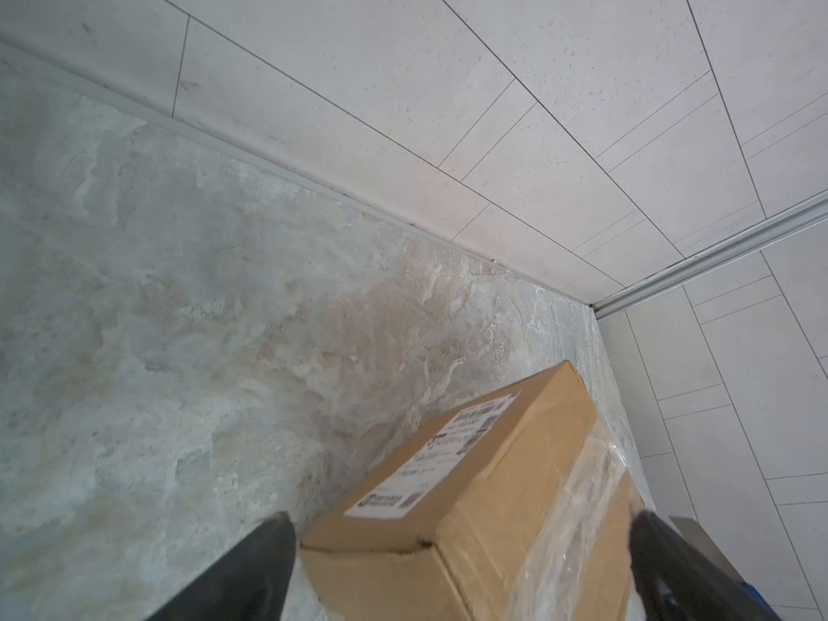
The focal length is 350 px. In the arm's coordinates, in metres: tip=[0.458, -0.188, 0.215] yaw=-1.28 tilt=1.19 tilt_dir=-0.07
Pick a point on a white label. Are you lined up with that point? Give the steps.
White label: pixel (393, 499)
Where the gripper would land if lowered straight down: (242, 560)
Gap right in the picture ≈ 0.048 m
Gap up in the picture ≈ 0.026 m
Picture right, in the arm's axes = (cos(yaw), sin(yaw)) = (cos(-1.28), sin(-1.28)) = (0.287, -0.958)
Picture up, in the arm's axes = (-sin(yaw), cos(yaw)) = (0.958, 0.287)
Move = gap right × picture right + gap up × picture up = 0.048 × (0.287, -0.958) + 0.026 × (0.958, 0.287) = (0.039, -0.039) m
Goal = tip + move = (0.458, -0.188) + (0.039, -0.039) = (0.497, -0.227) m
Length of the move = √(0.039² + (-0.039)²) = 0.055 m
Lined up (within 0.02 m)? 0.055 ≥ 0.02, so no
